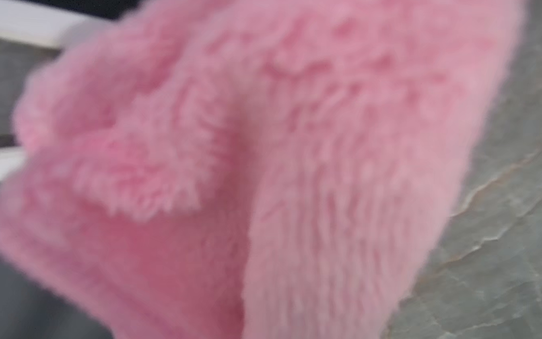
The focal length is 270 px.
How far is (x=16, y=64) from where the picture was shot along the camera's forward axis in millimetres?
73

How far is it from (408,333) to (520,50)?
11.3 centimetres

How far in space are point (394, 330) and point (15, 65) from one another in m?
0.158

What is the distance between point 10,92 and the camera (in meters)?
0.076

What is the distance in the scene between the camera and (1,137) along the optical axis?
8.0 centimetres

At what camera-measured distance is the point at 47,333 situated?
0.108 meters

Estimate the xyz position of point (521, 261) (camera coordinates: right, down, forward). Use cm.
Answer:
(10.5, 3.6, 10.5)

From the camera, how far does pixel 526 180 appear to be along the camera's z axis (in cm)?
9.1

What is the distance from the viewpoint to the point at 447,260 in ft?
0.340

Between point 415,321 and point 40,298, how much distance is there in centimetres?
14.9

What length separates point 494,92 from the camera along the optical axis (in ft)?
0.260

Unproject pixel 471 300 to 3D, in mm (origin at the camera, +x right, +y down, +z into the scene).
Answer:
(89, 54, 112)

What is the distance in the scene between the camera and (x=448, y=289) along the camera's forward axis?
0.359 feet

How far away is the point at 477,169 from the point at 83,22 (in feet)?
0.405

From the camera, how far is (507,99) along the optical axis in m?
0.080

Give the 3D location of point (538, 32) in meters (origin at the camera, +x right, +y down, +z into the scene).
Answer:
(0.077, -0.037, 0.073)

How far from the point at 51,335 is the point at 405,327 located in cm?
14.6
